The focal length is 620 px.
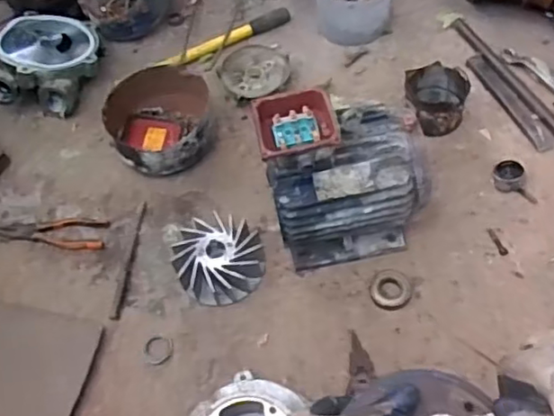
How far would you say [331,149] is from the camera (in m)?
0.822

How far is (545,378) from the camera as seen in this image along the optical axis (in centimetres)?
42.7

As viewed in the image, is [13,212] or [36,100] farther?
[36,100]

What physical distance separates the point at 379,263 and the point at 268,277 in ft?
0.564

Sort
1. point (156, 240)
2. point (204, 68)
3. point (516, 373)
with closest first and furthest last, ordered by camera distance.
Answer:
point (516, 373)
point (156, 240)
point (204, 68)

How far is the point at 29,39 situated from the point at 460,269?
888 mm

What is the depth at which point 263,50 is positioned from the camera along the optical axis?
119.3 cm

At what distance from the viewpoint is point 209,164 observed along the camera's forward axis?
110.8 centimetres

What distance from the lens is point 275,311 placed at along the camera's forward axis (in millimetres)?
928

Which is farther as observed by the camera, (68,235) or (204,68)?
(204,68)

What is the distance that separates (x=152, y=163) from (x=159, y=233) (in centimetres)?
11.9

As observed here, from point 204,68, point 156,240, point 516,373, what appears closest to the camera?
point 516,373

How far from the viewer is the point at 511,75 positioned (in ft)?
3.664

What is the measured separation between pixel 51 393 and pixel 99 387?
64mm

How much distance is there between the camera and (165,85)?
111.6cm

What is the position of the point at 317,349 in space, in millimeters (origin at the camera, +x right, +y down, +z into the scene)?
(57, 202, 888)

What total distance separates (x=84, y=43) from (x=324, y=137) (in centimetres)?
64.4

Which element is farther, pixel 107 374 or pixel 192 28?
pixel 192 28

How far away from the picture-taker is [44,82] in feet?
3.706

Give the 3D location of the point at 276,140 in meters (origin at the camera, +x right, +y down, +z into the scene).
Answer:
(-0.001, -0.090, 0.834)

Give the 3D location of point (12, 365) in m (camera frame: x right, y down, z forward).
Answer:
(-0.378, 0.224, 0.877)

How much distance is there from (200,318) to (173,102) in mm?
421

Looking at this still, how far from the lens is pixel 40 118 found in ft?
3.824
